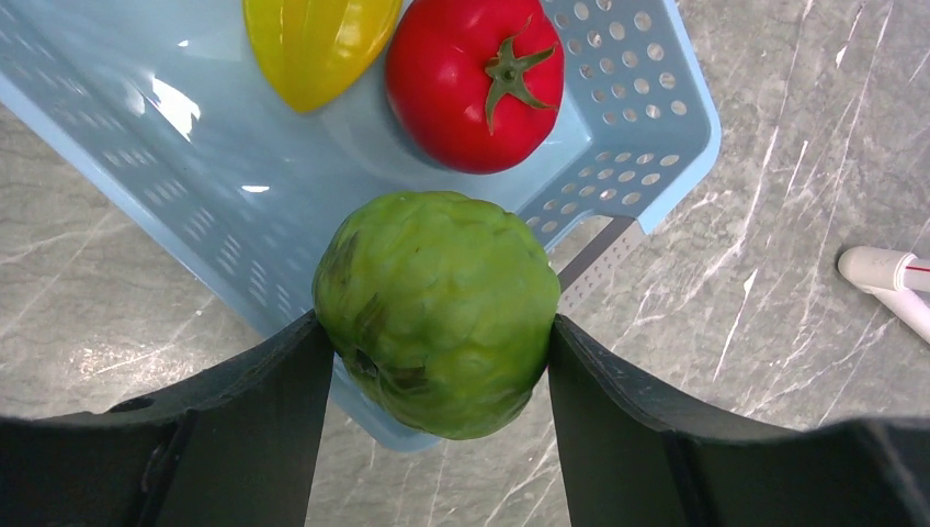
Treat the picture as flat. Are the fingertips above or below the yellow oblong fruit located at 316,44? below
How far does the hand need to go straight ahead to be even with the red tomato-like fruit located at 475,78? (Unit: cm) approximately 9.5 cm
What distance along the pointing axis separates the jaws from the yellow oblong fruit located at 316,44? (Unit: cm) approximately 10.0 cm
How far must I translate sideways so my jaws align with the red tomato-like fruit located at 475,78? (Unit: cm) 1.0 cm to the right
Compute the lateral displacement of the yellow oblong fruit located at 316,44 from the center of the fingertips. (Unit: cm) 5.2 cm to the left
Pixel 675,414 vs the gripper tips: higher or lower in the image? lower
